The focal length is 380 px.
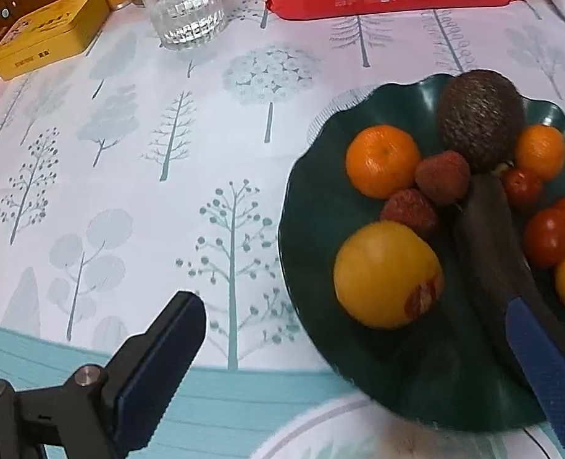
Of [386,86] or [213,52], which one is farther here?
[213,52]

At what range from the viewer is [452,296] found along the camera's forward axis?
20.1cm

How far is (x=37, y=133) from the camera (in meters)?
0.35

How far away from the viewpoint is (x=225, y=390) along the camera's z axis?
20.7cm

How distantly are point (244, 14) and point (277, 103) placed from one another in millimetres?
160

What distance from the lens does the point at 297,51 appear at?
32.7 centimetres

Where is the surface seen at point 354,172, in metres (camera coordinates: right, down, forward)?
(0.043, -0.034, 0.223)

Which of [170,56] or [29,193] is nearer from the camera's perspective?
[29,193]

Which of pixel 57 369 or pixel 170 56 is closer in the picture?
pixel 57 369

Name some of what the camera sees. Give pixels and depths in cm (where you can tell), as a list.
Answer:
- glass (181, 4)
- yellow tin (47, 33): 37.5 cm
- dark green wavy plate (328, 328): 19.0 cm

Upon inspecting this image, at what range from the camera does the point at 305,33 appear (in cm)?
33.9

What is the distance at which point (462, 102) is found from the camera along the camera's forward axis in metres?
0.20

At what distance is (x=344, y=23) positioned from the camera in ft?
1.11

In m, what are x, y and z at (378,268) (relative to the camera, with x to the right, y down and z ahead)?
(0.044, 0.018, 0.171)

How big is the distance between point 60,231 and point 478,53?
405mm

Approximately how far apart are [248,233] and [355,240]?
0.291 feet

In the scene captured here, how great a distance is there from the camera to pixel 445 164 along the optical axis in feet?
0.63

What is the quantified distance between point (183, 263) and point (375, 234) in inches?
5.22
